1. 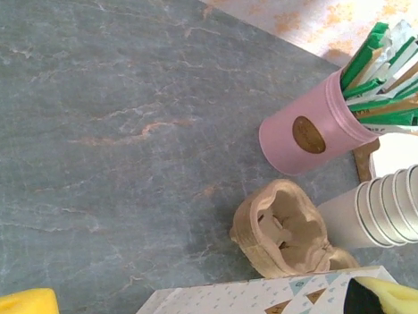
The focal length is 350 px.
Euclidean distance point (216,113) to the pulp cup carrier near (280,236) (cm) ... 20.0
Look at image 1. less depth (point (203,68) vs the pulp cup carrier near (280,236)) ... pulp cup carrier near (280,236)
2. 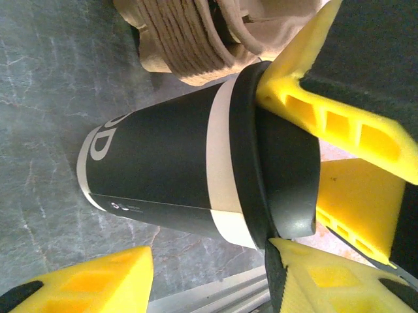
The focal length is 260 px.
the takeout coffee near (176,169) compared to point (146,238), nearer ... takeout coffee near (176,169)
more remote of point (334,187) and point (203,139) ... point (334,187)
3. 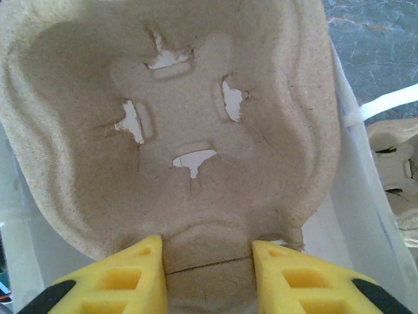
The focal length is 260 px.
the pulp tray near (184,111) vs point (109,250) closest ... point (109,250)
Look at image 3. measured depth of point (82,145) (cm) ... 9.0
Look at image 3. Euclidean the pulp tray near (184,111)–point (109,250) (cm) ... 6.6
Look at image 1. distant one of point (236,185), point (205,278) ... point (236,185)
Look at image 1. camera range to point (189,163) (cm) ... 46.8
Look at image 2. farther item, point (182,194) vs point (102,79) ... point (102,79)
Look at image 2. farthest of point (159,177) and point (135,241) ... point (135,241)
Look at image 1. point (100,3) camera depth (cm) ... 48.9
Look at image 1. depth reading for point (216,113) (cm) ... 52.9
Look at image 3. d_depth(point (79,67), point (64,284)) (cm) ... 3.1
